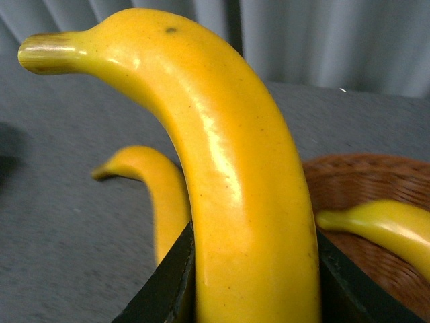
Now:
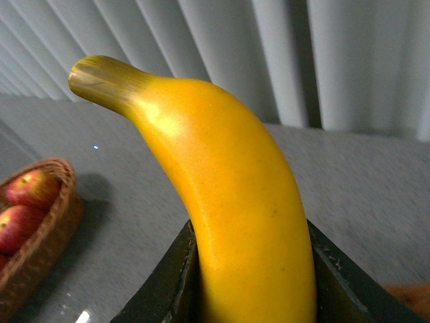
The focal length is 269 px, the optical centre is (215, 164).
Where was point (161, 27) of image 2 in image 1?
out of view
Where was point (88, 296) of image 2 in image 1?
[4, 237]
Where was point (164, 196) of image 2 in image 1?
[92, 137]
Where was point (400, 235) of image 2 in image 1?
[309, 149]
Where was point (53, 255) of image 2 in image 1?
out of view
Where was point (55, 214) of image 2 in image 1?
out of view
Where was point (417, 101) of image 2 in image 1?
[319, 53]
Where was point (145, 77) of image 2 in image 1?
moved
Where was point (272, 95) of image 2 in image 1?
hidden
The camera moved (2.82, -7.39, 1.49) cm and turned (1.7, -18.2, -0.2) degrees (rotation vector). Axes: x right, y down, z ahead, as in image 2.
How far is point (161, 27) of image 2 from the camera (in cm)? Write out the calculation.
Same point in image 1: out of view, so can't triangulate
Depth ≈ 41.1 cm
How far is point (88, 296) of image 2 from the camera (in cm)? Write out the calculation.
Same point in image 1: (4, 237)
Lens distortion: small
With the camera's turn undone = (4, 237) rotated by (-1.7, 18.2, 0.2) degrees = (116, 232)
Parallax in y = 232 - 296 = -64 px
Pixels from centre = 232 - 164 = 68 px
Depth = (focal length · move down - pixels from centre · move ahead) / parallax = (269 · (-7.39) - 68 · 1.49) / (-64) = (-1987.91 - 101.32) / (-64) = -2089.23 / (-64) = 32.6 cm
